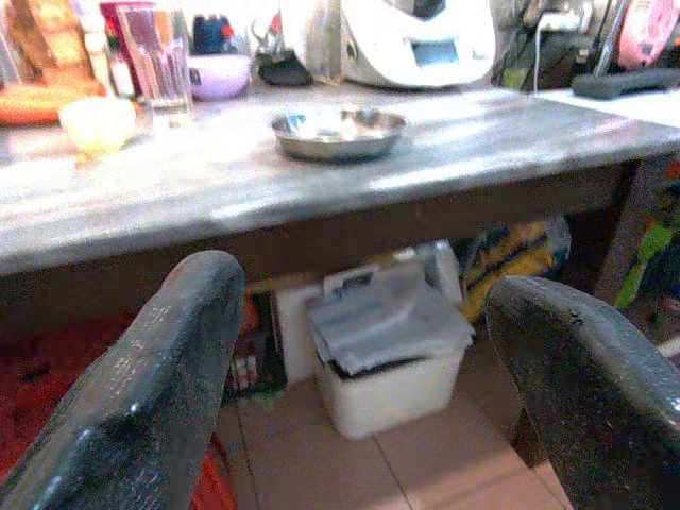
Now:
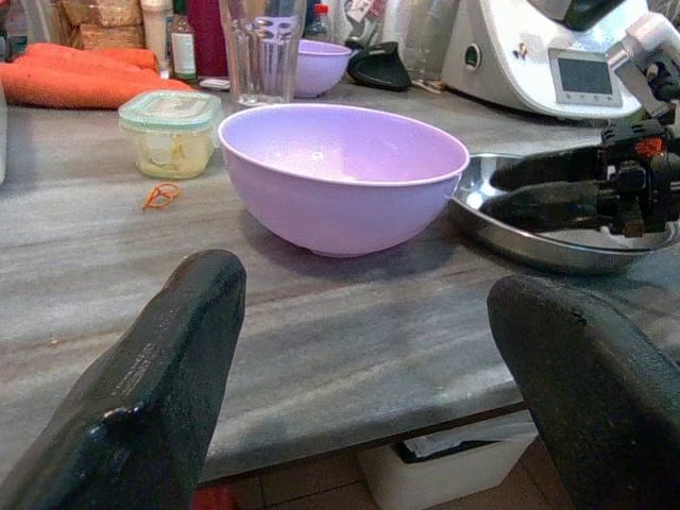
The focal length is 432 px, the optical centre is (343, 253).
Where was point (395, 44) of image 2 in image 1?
[293, 51]
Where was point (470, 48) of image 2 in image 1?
[348, 45]
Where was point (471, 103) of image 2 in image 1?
[356, 88]
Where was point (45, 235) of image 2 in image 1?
[17, 186]
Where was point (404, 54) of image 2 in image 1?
[306, 58]
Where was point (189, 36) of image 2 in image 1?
[125, 66]
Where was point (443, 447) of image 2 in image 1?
[372, 365]
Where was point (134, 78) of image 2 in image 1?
hidden
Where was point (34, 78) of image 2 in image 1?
[9, 107]
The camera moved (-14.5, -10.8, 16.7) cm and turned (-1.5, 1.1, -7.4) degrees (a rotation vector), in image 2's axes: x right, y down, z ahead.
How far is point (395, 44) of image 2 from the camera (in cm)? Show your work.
In image 1: (293, 51)
Lens distortion: small
Corrected for the turn = (293, 51) rotated by (1.5, -1.1, 7.4) degrees = (311, 31)
Shift in x = 311 - 395 = -84 px
Pixels from centre = 311 - 343 = -32 px
Depth = (focal length * move right - pixels from centre * move ahead) / shift = (432 * (-14.5) - (-32) * 16.7) / (-84) = (-6264 - (-534.4)) / (-84) = -5729.6 / (-84) = 68.2 cm
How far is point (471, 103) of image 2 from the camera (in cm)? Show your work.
In image 1: (356, 88)
Lens distortion: small
Corrected for the turn = (356, 88) rotated by (1.5, -1.1, 7.4) degrees = (370, 78)
Shift in x = 370 - 471 = -101 px
Pixels from centre = 370 - 343 = 27 px
Depth = (focal length * move right - pixels from centre * move ahead) / shift = (432 * (-14.5) - 27 * 16.7) / (-101) = (-6264 - 450.9) / (-101) = -6714.9 / (-101) = 66.5 cm
